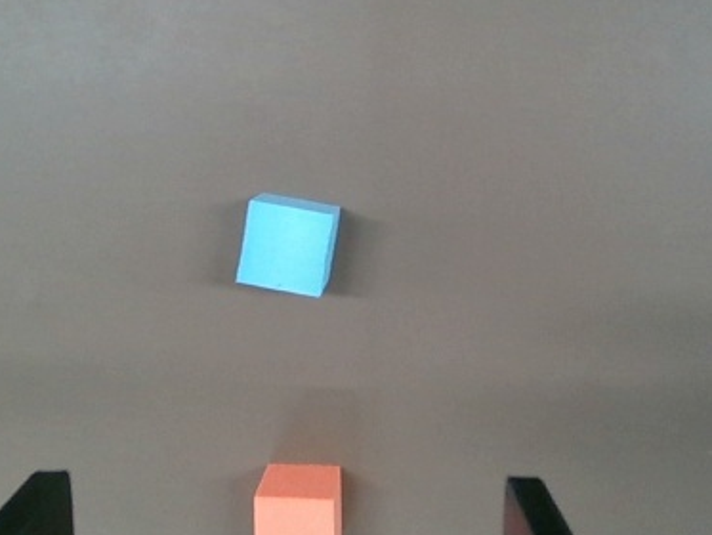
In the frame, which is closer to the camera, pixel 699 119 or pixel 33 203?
pixel 699 119

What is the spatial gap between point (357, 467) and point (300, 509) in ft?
0.23

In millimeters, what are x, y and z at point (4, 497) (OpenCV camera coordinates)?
(-301, 197, 637)

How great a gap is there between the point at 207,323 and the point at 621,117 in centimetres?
35.8

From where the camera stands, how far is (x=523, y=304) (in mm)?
579

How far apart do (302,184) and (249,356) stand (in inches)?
5.75

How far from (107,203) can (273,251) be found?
0.16m

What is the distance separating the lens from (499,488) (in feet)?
2.00

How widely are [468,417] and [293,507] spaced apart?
0.506ft

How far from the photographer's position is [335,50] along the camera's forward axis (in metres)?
0.55

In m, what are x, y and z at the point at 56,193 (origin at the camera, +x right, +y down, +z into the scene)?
(-0.240, -0.059, 0.583)

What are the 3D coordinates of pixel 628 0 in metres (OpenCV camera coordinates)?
(0.200, -0.195, 0.530)

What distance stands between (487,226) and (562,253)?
6.1cm

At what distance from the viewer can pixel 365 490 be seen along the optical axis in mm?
617

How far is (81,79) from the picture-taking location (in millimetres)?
564

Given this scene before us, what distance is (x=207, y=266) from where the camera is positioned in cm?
58.8

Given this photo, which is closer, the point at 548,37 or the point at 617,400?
the point at 548,37

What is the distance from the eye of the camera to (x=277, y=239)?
516mm

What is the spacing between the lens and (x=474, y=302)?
0.58m

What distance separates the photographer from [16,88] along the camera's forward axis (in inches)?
22.36
